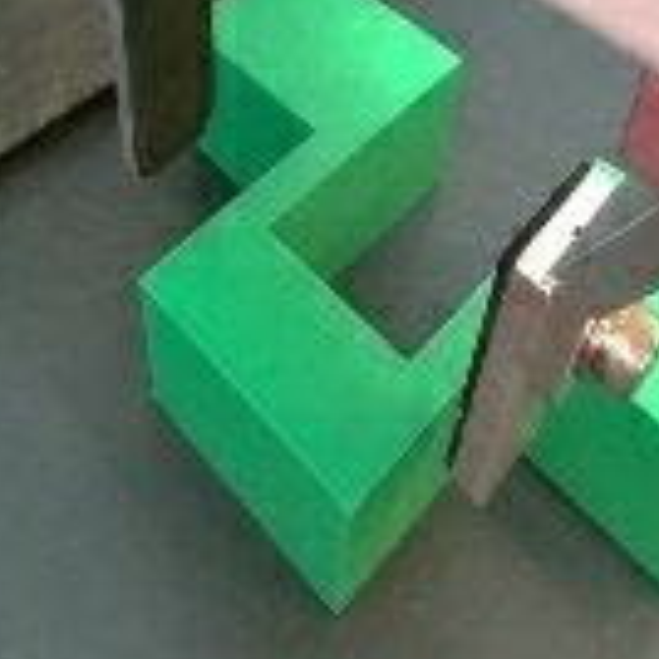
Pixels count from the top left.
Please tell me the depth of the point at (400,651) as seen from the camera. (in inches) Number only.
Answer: 6.1
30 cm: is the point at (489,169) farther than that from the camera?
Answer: no
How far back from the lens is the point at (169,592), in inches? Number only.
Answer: 6.2
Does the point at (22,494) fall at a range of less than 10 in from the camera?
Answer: yes
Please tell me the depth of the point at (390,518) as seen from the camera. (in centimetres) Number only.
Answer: 15.7
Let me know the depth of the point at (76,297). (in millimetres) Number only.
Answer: 198
